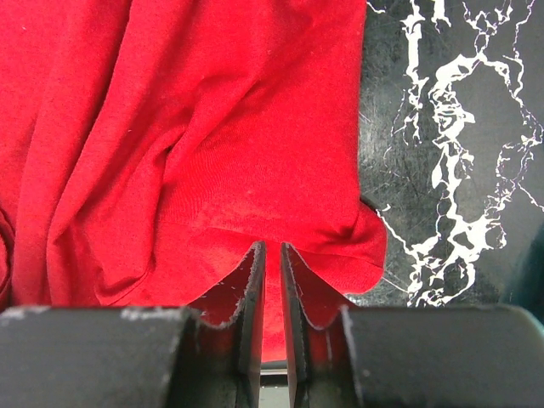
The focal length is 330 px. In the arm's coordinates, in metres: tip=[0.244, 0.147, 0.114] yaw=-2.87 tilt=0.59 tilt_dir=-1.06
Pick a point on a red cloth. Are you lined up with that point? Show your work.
Red cloth: at (176, 132)
Spot straight below the gripper: (292, 198)
Gap right in the picture ≈ -0.075 m
Gap up in the picture ≈ 0.046 m
Picture right, in the arm's axes = (cos(yaw), sin(yaw)) = (cos(-2.87), sin(-2.87)) = (-0.963, -0.268)
Picture up, in the arm's axes = (-sin(yaw), cos(yaw)) = (0.268, -0.963)
Move = gap right × picture right + gap up × picture up = -0.075 × (-0.963, -0.268) + 0.046 × (0.268, -0.963) = (0.085, -0.024) m
Goal = tip + move = (0.244, 0.147) + (0.085, -0.024) = (0.329, 0.123) m
Distance to move = √(0.085² + (-0.024)²) = 0.088 m
Lined up (within 0.02 m)? 0.088 ≥ 0.02, so no
